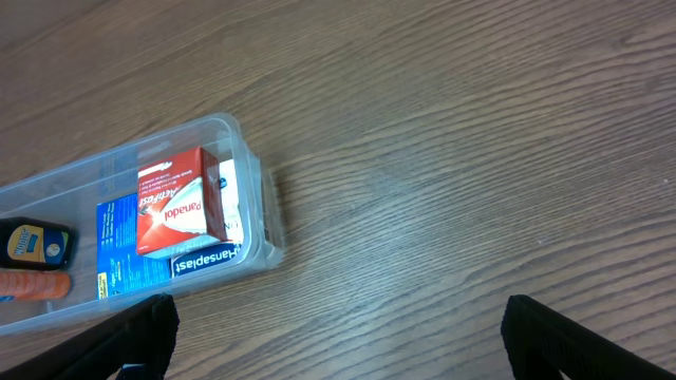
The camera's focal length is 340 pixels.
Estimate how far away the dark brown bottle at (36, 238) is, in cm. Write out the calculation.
True size ≈ 5.3 cm
Opposite edges: (36, 220), (36, 269)
Apparent size = 269 - 220 = 49 px
Distance from the camera = focal length × true size / apparent size = 340 × 5.3 / 49 = 36.8 cm
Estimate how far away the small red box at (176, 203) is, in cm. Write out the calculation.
True size ≈ 9.0 cm
Opposite edges: (172, 156), (182, 252)
Apparent size = √((182 - 172)² + (252 - 156)²) = 97 px
Distance from the camera = focal length × true size / apparent size = 340 × 9.0 / 97 = 31.5 cm
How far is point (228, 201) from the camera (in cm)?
32.7
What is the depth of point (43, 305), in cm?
38.9
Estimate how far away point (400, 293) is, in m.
0.310
